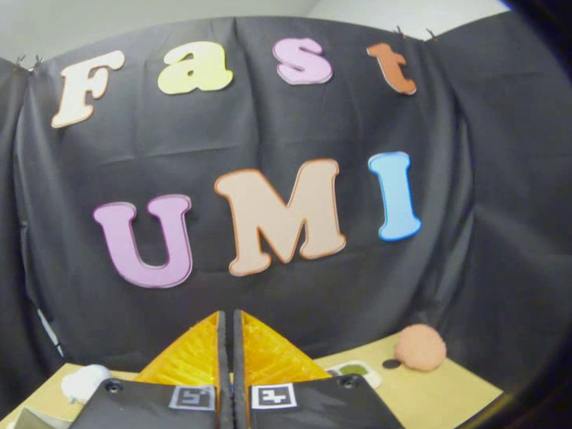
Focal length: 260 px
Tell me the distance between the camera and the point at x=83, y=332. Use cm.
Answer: The point at x=83, y=332 has a depth from the camera of 61.3 cm.
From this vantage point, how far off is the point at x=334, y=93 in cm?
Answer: The point at x=334, y=93 appears at a camera distance of 77.5 cm.
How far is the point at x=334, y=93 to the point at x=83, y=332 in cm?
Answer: The straight-line distance between the point at x=334, y=93 and the point at x=83, y=332 is 129.4 cm.
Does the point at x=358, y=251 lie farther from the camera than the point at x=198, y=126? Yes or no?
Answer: yes
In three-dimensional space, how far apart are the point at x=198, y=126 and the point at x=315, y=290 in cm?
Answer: The direct distance between the point at x=198, y=126 and the point at x=315, y=290 works out to 66.9 cm.
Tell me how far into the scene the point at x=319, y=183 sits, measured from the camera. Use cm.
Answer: From the viewpoint of this photo, the point at x=319, y=183 is 76.3 cm away.
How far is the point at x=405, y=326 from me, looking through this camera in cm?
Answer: From where the picture was taken, the point at x=405, y=326 is about 80.9 cm away.
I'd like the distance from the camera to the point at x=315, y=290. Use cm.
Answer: Along the camera's viewing axis, the point at x=315, y=290 is 77.8 cm out.
